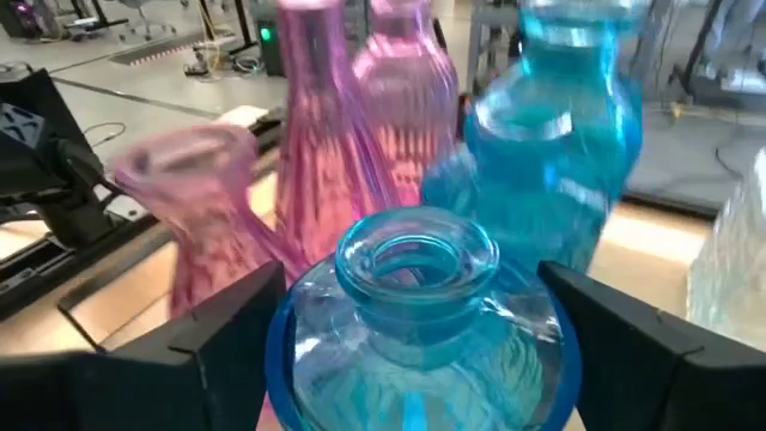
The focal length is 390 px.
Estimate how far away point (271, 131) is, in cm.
67.3
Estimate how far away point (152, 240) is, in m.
0.482
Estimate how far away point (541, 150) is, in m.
0.143
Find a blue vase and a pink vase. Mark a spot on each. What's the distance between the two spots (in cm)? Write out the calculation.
Blue vase: at (424, 341), depth ≈ 7.6 cm
Pink vase: at (317, 169), depth ≈ 15.4 cm
Difference across the image ≈ 5.4 cm
Depth difference = 15.4 − 7.6 = 7.8 cm
Total distance = √(difference across the image² + depth difference²) = √(5.4² + 7.8²) = 9.5 cm
